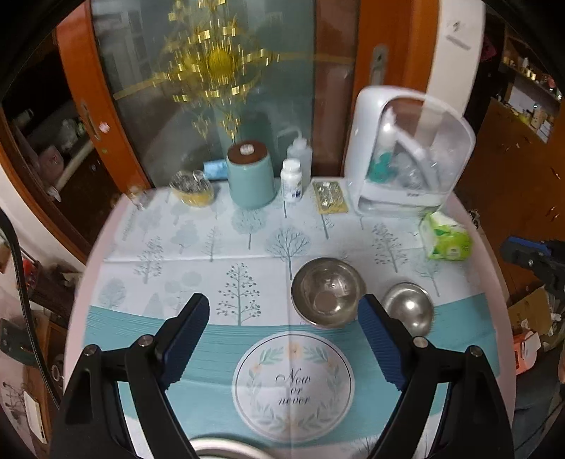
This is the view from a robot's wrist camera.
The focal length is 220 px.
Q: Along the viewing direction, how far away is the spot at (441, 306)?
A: 35.4 cm
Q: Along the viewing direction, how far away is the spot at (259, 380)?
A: 30.5 cm
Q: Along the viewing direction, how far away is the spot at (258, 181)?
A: 45.9 cm
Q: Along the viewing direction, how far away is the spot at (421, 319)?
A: 30.9 cm
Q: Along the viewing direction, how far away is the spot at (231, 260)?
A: 43.9 cm
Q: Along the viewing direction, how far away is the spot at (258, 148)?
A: 44.1 cm
